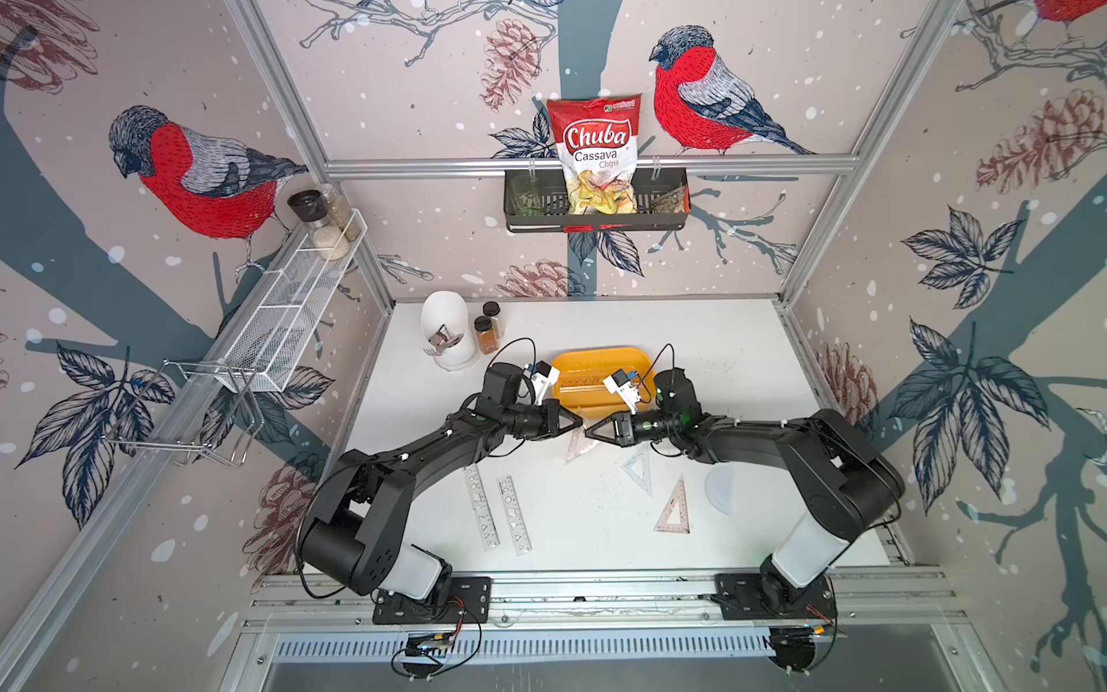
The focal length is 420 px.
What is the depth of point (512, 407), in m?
0.76
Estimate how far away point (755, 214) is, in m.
1.10
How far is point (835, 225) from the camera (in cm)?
104.9
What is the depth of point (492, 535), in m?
0.82
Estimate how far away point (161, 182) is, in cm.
60.6
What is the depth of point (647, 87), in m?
0.86
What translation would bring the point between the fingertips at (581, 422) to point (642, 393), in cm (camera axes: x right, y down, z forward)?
11.8, -6.1, -1.5
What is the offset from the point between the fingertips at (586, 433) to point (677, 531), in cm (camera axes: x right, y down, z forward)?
18.0, 18.9, -1.2
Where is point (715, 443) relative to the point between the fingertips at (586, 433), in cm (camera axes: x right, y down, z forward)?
19.6, -2.8, -17.6
